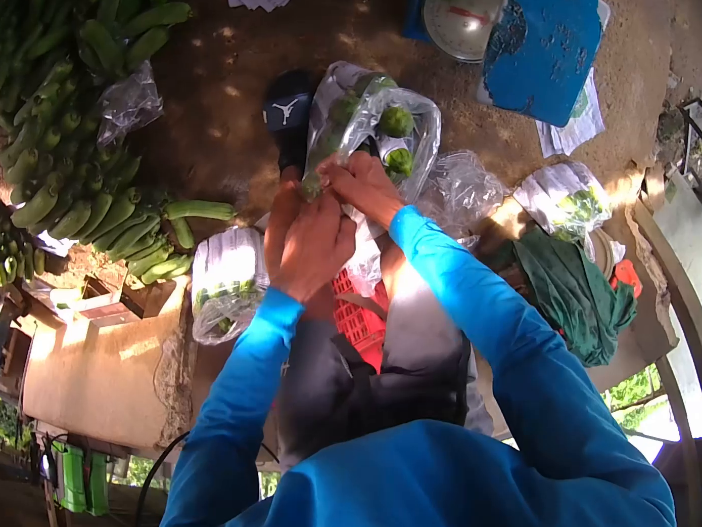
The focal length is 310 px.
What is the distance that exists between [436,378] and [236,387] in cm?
27.0

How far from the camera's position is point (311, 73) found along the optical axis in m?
0.613

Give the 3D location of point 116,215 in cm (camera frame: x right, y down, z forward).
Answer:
(-63.0, -13.1, 65.2)

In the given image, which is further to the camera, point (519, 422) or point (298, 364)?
point (298, 364)

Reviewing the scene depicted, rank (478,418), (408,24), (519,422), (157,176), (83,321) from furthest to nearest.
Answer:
(83,321), (157,176), (408,24), (478,418), (519,422)

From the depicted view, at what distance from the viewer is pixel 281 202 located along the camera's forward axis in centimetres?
59.4

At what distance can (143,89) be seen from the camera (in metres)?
0.503

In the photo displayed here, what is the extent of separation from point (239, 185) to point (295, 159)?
0.942 feet

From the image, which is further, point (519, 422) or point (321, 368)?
point (321, 368)

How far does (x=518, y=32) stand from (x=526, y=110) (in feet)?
0.502

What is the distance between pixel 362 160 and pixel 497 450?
35.7cm

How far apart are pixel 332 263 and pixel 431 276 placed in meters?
0.119

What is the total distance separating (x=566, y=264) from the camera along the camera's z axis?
971mm

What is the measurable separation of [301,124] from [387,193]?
0.388 m

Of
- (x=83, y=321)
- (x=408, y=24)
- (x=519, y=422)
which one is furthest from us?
(x=83, y=321)

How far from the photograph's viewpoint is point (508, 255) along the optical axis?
1.179 metres

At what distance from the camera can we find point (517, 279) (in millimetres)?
1136

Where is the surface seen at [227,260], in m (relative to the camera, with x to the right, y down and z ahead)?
(-0.365, -0.008, 0.870)

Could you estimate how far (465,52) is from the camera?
479 millimetres

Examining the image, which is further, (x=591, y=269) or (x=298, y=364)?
(x=591, y=269)

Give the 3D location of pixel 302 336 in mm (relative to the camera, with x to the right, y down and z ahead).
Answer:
(-71, 108, 447)

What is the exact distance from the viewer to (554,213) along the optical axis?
2.576 feet

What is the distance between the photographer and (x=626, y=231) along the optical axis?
3.461 ft
